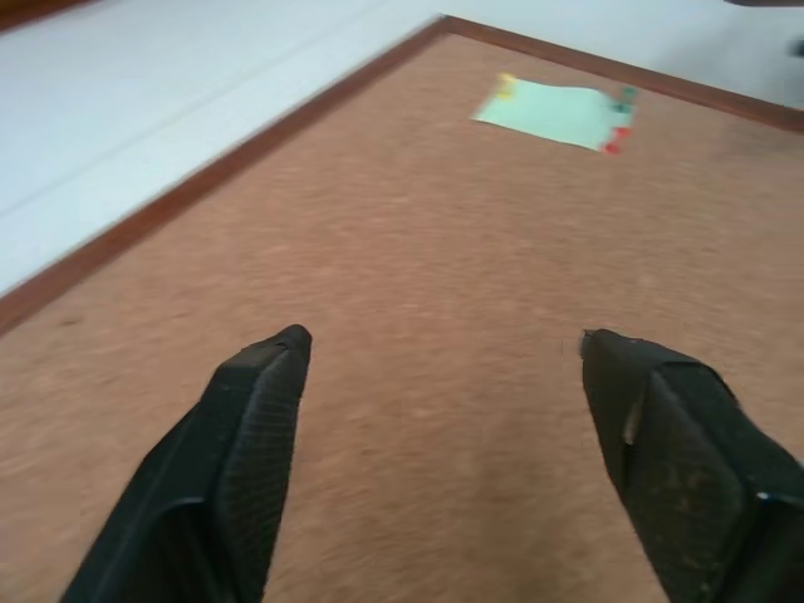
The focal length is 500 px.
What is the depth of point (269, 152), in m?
0.258
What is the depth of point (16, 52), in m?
0.366
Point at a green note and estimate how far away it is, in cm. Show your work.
Position in the image: (573, 116)
Edge pixels: (493, 96), (627, 127)
Size in pixels = √((627 - 493)² + (127 - 96)²) = 138 px
Physical size ≈ 7.6 cm
Distance = focal length · physical size / size in pixels = 500 · 7.6 / 138 = 27.5 cm
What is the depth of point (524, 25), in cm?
35.7
